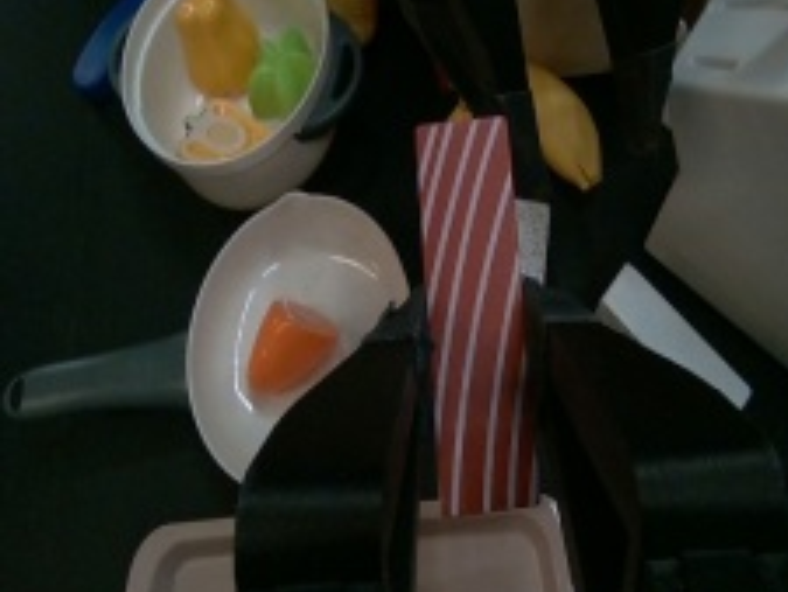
| farthest of the salmon and the white bowl | The white bowl. |
